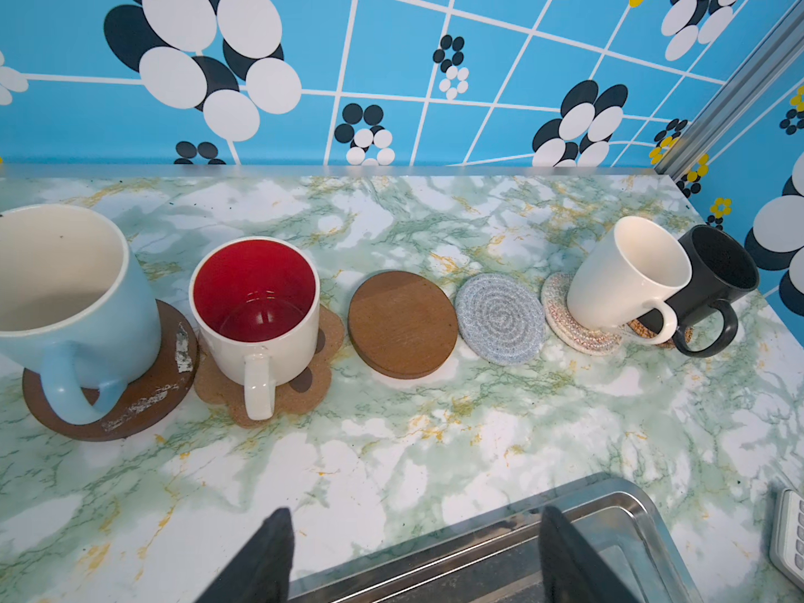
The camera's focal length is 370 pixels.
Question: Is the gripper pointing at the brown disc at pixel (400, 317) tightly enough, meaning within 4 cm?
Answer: No

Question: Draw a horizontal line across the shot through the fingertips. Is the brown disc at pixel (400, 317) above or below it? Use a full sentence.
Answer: In the shot, the brown disc at pixel (400, 317) is above the fingertips.

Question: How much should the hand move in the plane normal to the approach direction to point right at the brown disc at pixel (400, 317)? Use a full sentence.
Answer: It's 0.8 cm to the left and 8.2 cm down in the gripper's frame.

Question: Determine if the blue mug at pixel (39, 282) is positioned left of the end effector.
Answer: Yes

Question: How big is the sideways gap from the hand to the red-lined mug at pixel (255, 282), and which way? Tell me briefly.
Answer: Around 12.9 cm to the left.

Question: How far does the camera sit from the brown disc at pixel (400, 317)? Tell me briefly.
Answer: Approximately 37.3 cm.

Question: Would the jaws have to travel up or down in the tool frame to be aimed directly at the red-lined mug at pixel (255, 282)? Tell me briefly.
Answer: It's down.

